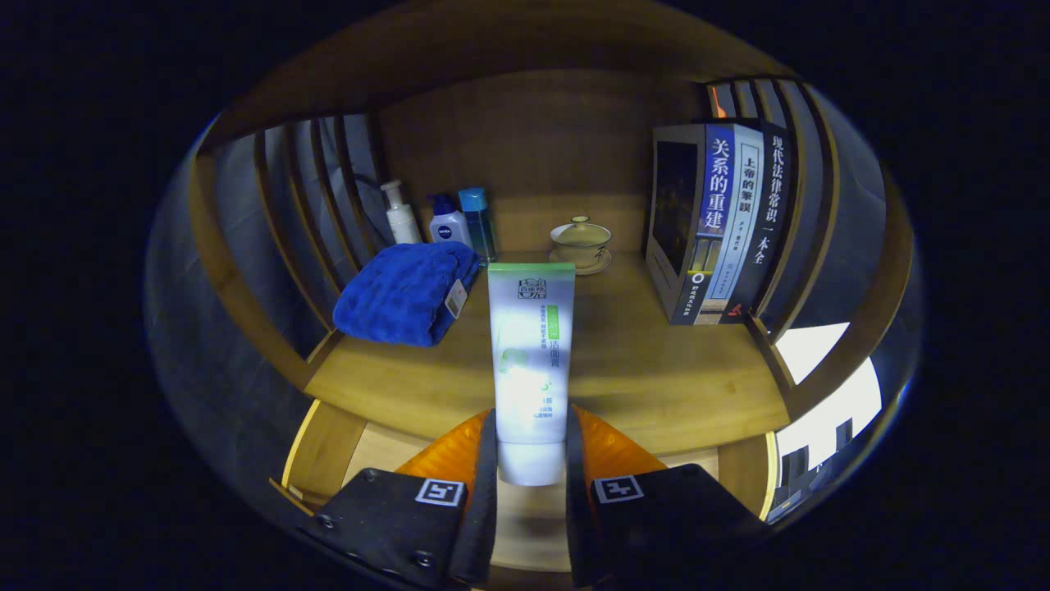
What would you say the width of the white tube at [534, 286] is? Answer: around 1.3 inches
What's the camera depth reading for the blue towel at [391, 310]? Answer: around 11.0 inches
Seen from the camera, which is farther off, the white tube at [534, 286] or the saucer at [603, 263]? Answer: the saucer
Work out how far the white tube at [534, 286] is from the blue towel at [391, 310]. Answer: around 9.1 inches
